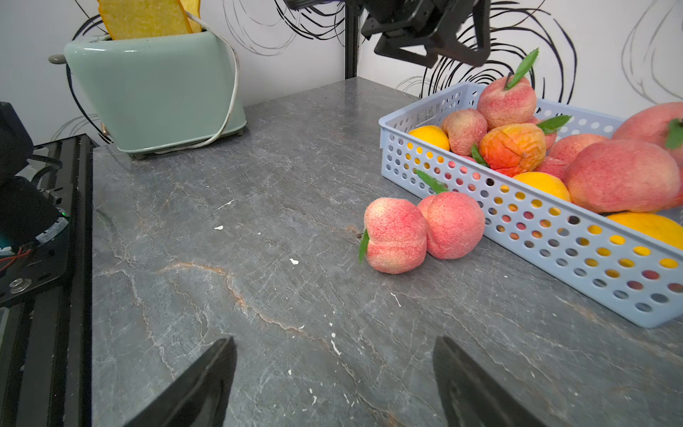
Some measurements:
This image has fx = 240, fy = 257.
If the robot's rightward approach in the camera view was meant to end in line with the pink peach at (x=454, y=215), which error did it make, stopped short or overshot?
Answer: stopped short
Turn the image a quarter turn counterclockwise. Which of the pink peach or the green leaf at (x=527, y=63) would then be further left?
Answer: the green leaf
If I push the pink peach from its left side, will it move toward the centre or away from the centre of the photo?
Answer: away from the centre
